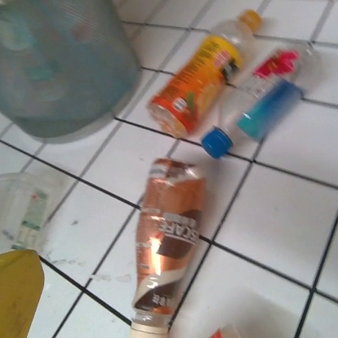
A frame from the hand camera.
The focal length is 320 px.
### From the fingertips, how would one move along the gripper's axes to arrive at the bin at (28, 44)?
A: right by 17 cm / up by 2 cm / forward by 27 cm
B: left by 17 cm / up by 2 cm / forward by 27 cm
B

